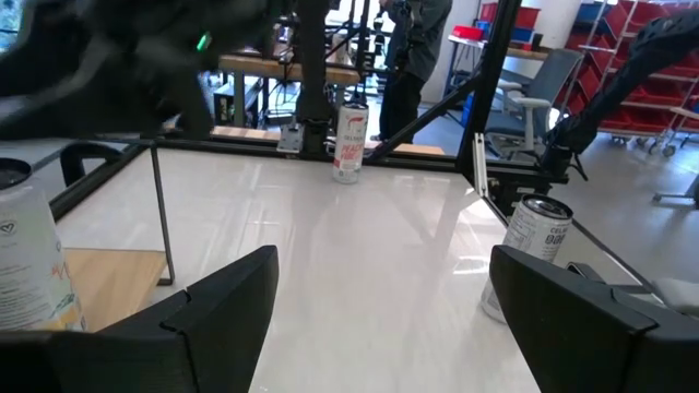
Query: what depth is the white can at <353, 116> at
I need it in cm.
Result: 69 centimeters
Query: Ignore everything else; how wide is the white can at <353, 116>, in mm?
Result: 56 millimeters
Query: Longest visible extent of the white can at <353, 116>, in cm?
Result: 17 centimeters
